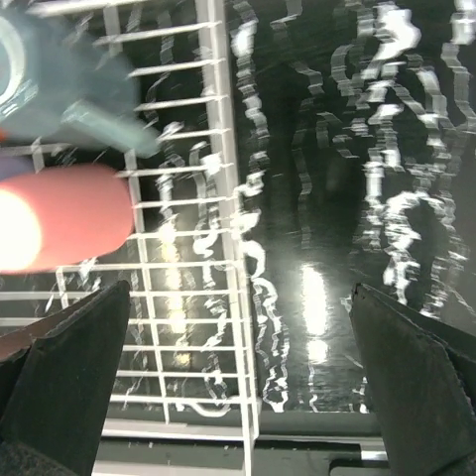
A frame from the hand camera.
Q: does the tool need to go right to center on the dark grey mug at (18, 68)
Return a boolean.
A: False
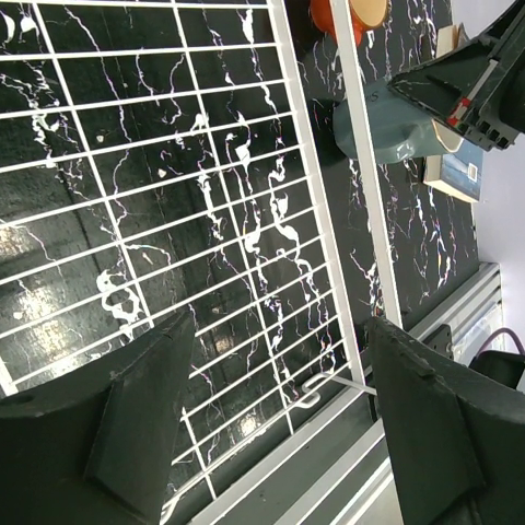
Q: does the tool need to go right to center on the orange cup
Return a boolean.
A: True
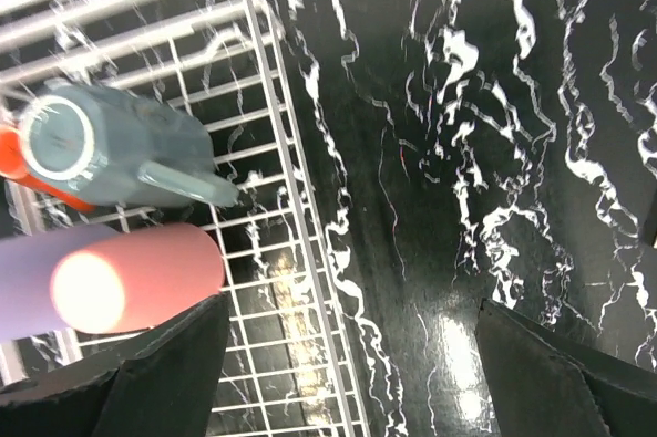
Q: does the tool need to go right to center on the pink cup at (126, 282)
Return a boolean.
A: False
